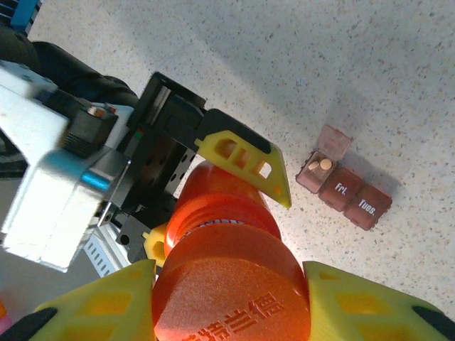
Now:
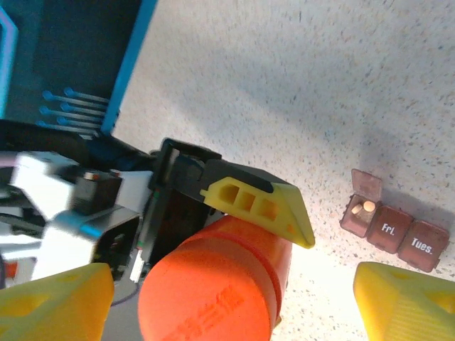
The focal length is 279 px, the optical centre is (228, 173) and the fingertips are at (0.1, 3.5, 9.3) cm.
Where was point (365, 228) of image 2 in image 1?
[317, 184]
